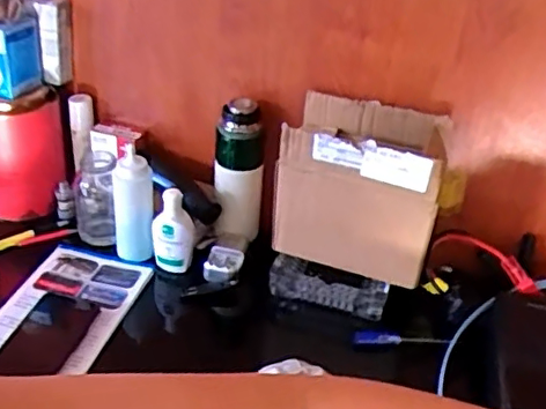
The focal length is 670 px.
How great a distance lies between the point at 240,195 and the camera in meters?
0.943

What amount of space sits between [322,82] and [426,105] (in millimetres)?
149

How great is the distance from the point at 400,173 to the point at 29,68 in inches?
23.22

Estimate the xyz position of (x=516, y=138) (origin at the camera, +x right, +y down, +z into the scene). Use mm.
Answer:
(296, -81, 825)

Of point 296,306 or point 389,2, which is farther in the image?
point 296,306

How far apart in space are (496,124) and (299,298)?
0.327 meters

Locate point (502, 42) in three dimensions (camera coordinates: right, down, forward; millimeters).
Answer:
(259, -183, 766)

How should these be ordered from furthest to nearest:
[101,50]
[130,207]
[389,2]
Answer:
[101,50], [130,207], [389,2]

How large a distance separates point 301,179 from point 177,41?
1.095ft

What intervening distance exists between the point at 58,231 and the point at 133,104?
0.879 ft

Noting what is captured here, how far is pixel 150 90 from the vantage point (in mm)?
1092

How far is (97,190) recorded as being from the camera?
0.976 m

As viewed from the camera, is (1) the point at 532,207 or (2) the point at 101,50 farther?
(2) the point at 101,50

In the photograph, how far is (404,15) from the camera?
77.7 cm

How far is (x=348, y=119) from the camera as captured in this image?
863 millimetres

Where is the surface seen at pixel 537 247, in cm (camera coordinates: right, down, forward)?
(33.7, 5.5, 86.8)

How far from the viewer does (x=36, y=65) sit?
3.226 ft

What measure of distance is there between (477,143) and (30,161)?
0.627 m

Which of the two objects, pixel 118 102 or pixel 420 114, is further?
pixel 118 102

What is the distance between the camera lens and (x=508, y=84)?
0.792 m

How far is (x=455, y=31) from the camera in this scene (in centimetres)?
77.1

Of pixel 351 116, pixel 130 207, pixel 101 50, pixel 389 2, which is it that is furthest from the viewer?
pixel 101 50

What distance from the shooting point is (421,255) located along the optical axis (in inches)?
31.32
